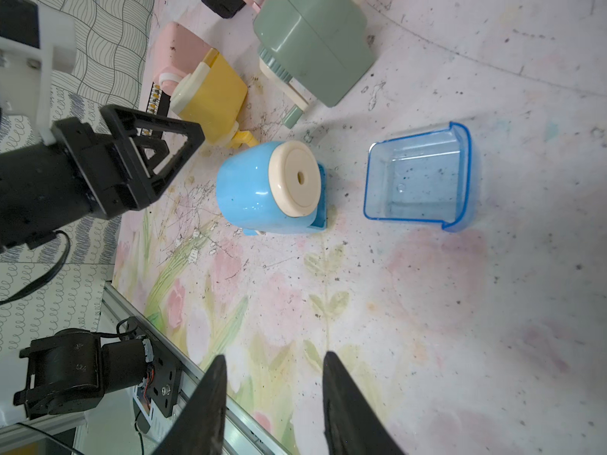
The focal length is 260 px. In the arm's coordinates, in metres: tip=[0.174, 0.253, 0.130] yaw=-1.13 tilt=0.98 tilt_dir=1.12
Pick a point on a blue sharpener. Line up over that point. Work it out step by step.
Blue sharpener: pixel (257, 189)
Where the gripper would land: (388, 332)
Offset right in the image ≈ -0.045 m
Offset up in the image ≈ 0.088 m
Image right, in the arm's axes = (cos(yaw), sin(yaw)) = (cos(-1.13), sin(-1.13)) = (0.427, -0.904)
Image up, in the arm's axes = (-sin(yaw), cos(yaw)) = (0.904, 0.427)
Move = offset right · image right + offset up · image up = -0.045 · (0.427, -0.904) + 0.088 · (0.904, 0.427) = (0.060, 0.078) m
Target = tip + move = (0.174, 0.253) + (0.060, 0.078) = (0.234, 0.331) m
Distance to move = √(0.060² + 0.078²) = 0.098 m
Lined up before the move (within 0.02 m)? 0.098 ≥ 0.02, so no
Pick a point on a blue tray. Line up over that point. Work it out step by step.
Blue tray: pixel (418, 181)
Where the gripper would land: (388, 332)
Offset right in the image ≈ 0.031 m
Offset up in the image ≈ 0.097 m
Image right, in the arm's axes = (cos(yaw), sin(yaw)) = (cos(-1.13), sin(-1.13)) = (0.427, -0.904)
Image up, in the arm's axes = (-sin(yaw), cos(yaw)) = (0.904, 0.427)
Move = offset right · image right + offset up · image up = 0.031 · (0.427, -0.904) + 0.097 · (0.904, 0.427) = (0.101, 0.013) m
Target = tip + move = (0.174, 0.253) + (0.101, 0.013) = (0.275, 0.266) m
Distance to move = √(0.101² + 0.013²) = 0.102 m
Lined up before the move (within 0.02 m)? 0.102 ≥ 0.02, so no
